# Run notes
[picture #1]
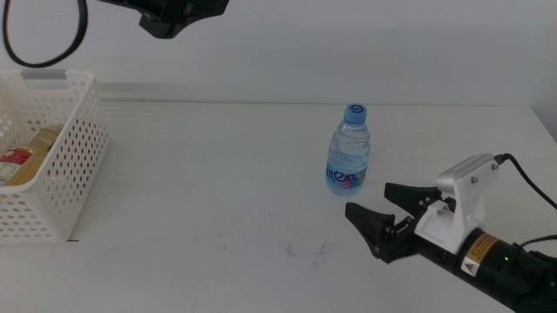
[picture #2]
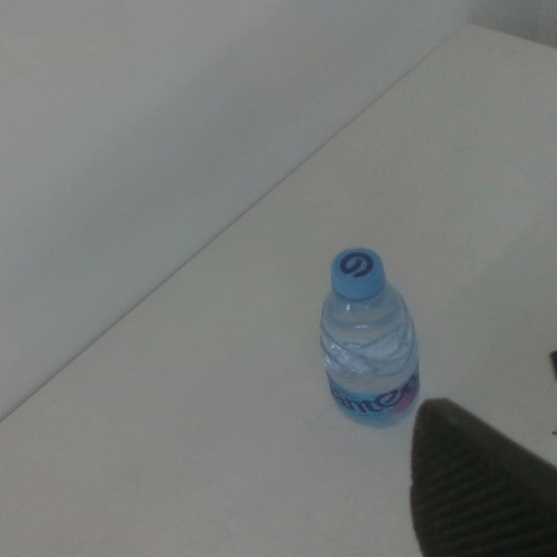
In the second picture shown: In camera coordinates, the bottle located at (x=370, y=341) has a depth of 43.8 cm.
